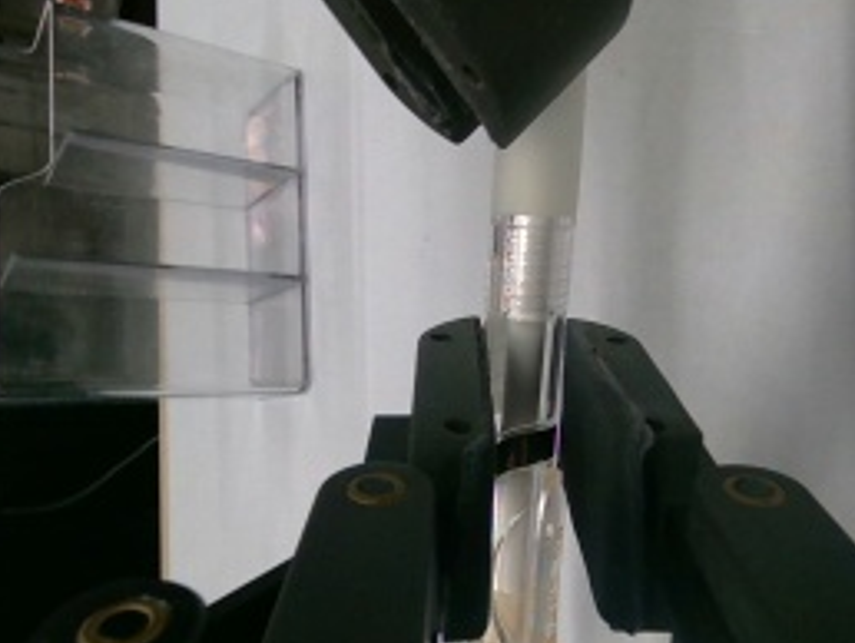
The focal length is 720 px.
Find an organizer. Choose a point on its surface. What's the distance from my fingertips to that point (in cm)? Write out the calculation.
Where the fingertips would meet: at (538, 387), depth: about 11.2 cm
Organizer: at (144, 283), depth: about 23.7 cm
Ahead = object depth - fingertip depth = 23.7 - 11.2 = 12.5 cm
Right of the fingertips: about -11.9 cm
Down from the fingertips: about -3.2 cm
Straight-line distance = sqrt(ahead^2 + right^2 + down^2) = sqrt(12.5^2 + (-11.9)^2 + (-3.2)^2) = 17.6 cm
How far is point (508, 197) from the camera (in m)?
0.092
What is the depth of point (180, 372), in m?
0.244
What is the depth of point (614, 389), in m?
0.087
